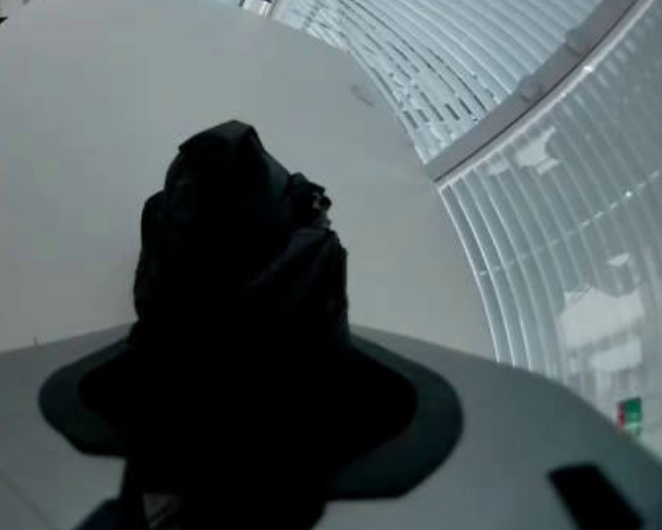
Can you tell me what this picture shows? A dark, wrinkled, fabric-like shape stands in front of a pale, smooth surface, with slatted blinds letting in light on the right.
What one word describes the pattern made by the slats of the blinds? Striped
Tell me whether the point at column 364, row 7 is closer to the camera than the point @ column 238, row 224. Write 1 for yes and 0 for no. 0
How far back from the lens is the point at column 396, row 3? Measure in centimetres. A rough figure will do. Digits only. 36
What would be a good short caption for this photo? A dark silhouette against a pale surface beside bright window blinds.
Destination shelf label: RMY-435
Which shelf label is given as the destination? RMY-435
